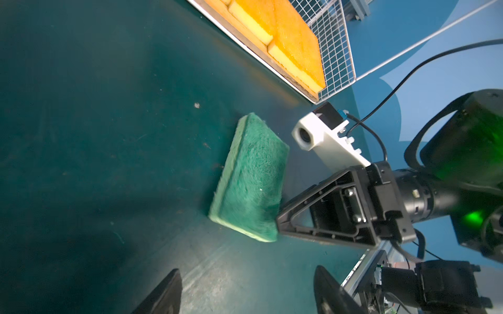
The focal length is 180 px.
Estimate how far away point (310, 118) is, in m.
0.186
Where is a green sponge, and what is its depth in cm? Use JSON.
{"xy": [245, 205], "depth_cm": 16.2}
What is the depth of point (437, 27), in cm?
46.4
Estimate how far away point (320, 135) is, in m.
0.185
